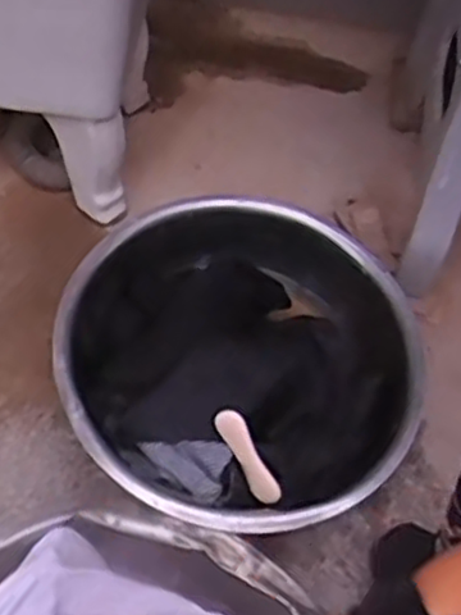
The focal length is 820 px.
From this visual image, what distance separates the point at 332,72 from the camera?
1159 millimetres

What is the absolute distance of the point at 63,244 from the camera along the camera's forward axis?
0.934 meters

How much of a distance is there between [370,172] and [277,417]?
41.3 cm

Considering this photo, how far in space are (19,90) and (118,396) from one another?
1.020 feet

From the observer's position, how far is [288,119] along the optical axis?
3.395ft

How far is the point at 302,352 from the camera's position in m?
0.756

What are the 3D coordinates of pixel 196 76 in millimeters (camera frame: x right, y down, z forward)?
(-47, -318, 1100)

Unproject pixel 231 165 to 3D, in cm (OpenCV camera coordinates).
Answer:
(0.1, -17.9, 102.5)

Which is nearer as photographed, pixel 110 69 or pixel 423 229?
pixel 110 69

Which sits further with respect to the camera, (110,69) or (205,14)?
(205,14)

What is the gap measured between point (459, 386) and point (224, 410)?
298mm

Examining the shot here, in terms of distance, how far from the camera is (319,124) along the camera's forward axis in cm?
103.5

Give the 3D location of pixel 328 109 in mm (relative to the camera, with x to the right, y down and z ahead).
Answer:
(128, -257, 1045)

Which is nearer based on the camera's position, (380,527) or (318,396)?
(318,396)

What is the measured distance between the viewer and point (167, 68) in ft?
3.697

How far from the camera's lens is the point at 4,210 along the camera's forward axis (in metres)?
0.938

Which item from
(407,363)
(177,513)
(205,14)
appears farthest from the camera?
(205,14)

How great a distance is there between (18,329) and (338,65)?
590mm

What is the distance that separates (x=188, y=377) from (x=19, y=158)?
0.407 meters

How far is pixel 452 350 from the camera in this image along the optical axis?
884mm

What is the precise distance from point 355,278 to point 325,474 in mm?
228

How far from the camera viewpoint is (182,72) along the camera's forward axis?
1113 millimetres

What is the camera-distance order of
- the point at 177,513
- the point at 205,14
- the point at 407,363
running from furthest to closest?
the point at 205,14, the point at 407,363, the point at 177,513
